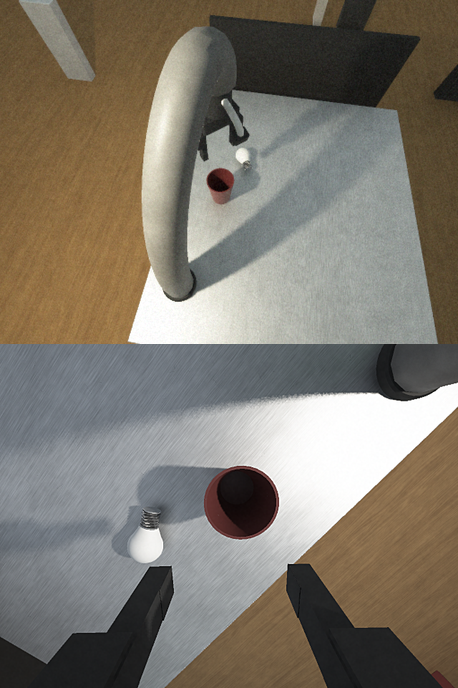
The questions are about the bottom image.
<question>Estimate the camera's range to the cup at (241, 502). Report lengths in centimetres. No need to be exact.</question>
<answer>Maybe 36 centimetres.</answer>
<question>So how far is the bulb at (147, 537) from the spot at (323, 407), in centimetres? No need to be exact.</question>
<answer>They're about 30 centimetres apart.</answer>
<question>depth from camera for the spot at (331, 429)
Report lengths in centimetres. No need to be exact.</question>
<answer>Approximately 33 centimetres.</answer>
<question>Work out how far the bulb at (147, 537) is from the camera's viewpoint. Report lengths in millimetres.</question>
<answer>Somewhere near 329 millimetres.</answer>
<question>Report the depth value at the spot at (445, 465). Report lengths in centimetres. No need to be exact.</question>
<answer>It's roughly 109 centimetres from the lens.</answer>
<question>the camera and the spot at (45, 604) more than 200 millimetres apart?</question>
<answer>Yes.</answer>
